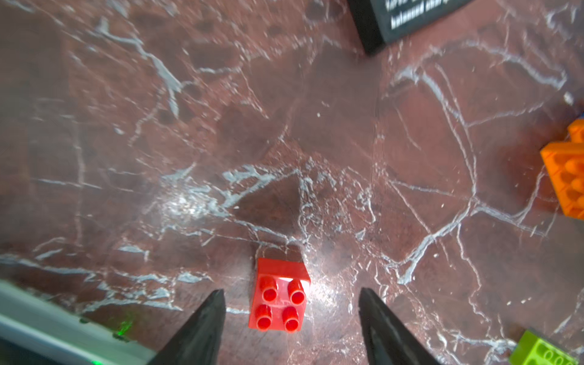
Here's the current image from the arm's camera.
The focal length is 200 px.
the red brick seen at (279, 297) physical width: 30 mm
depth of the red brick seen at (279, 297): 115 mm
